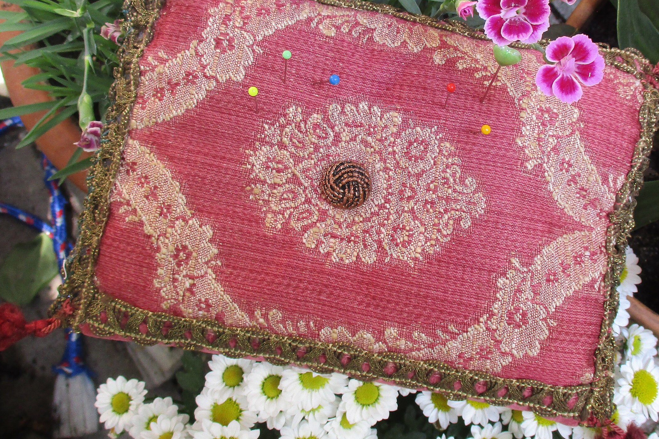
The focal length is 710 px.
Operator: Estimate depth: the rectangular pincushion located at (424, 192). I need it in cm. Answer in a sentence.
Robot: Along the camera's viewing axis, the rectangular pincushion located at (424, 192) is 27.4 cm out.
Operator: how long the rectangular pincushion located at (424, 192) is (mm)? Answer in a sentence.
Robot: The maximum extent of the rectangular pincushion located at (424, 192) is roughly 205 mm.
